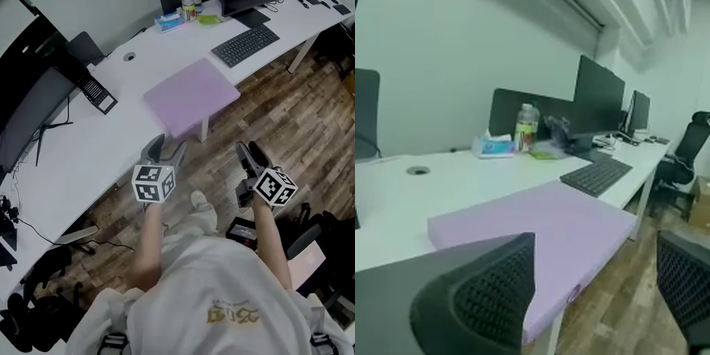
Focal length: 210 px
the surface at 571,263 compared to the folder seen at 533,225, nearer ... the surface at 571,263
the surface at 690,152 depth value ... 64.9 inches
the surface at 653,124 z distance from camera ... 85.1 inches
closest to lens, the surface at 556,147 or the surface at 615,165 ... the surface at 615,165
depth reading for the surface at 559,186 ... 20.5 inches
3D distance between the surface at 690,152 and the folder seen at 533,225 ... 80.0 inches
